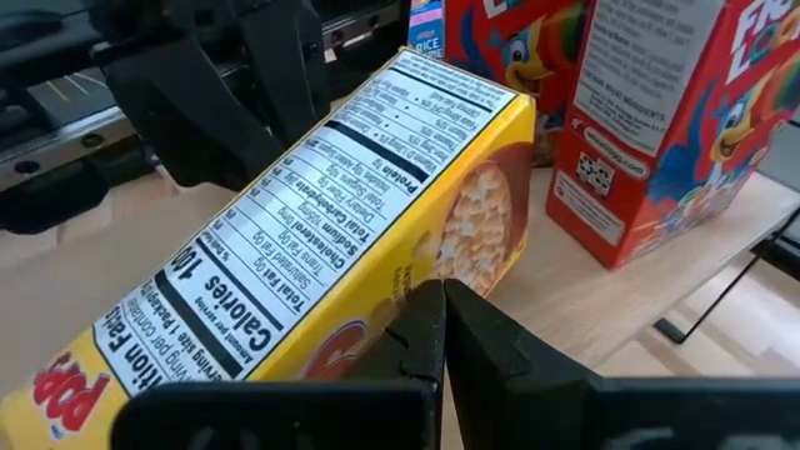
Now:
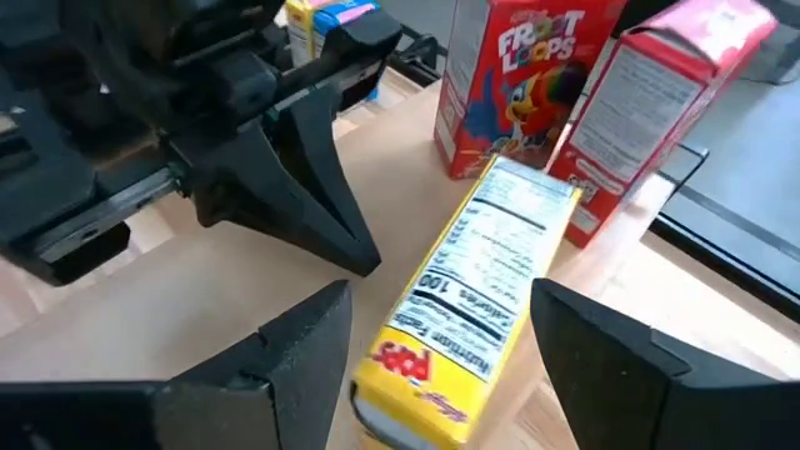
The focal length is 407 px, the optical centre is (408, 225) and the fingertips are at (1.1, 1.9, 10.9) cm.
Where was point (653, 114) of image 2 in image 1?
[670, 27]
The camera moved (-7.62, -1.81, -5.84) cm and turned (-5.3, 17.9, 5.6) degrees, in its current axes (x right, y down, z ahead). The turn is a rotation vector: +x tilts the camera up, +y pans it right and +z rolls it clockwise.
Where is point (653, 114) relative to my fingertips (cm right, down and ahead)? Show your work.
Same point in image 1: (670, 27)
Lens distortion: small
Corrected for the turn = (670, 27) rotated by (5.3, -17.9, -5.6) degrees = (505, -10)
Shift in x = 505 - 653 = -148 px
Pixels from centre = 505 - 408 = 97 px
Depth = (focal length * move right - pixels from centre * move ahead) / shift = (407 * (-7.62) - 97 * (-5.84)) / (-148) = (-3101.34 - (-566.48)) / (-148) = -2534.86 / (-148) = 17.1 cm
Right of the camera = (x - centre x) * depth / focal length = (653 - 408) * 17.1 / 407 = 10.3 cm
Down from the camera = (y - centre y) * depth / focal length = (114 - 225) * 17.1 / 407 = -4.7 cm
Offset = (right, down, depth) - fingertips = (10.3, -4.7, 17.1) - (1.1, 1.9, 10.9) = (9.2, -6.6, 6.2) cm
Is that point where the fingertips would close? no
